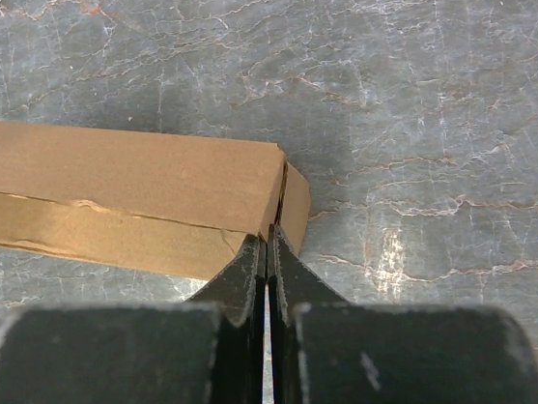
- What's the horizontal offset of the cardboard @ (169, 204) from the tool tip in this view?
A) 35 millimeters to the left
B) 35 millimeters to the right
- A
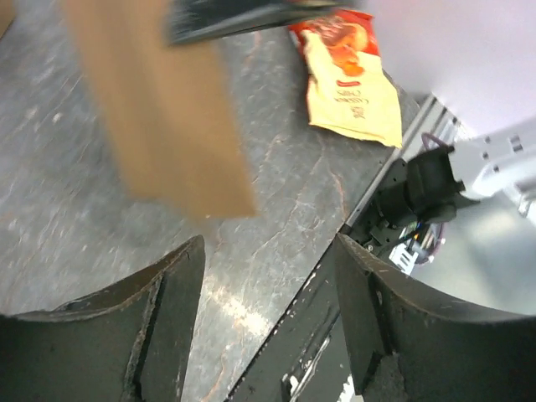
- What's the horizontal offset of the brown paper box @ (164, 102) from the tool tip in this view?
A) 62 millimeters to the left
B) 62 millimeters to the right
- A
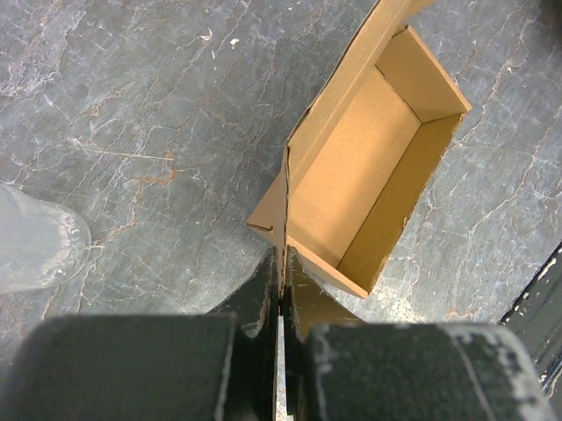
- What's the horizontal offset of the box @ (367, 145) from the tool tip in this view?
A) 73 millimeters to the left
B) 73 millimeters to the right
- B
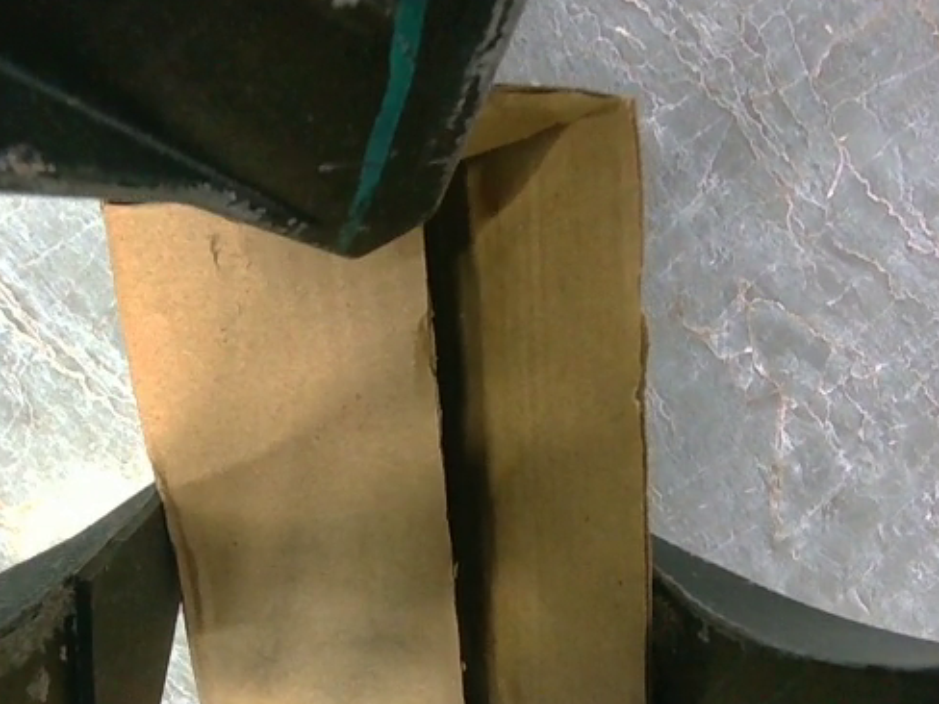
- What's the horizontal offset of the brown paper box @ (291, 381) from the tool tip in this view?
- 9 millimeters to the left
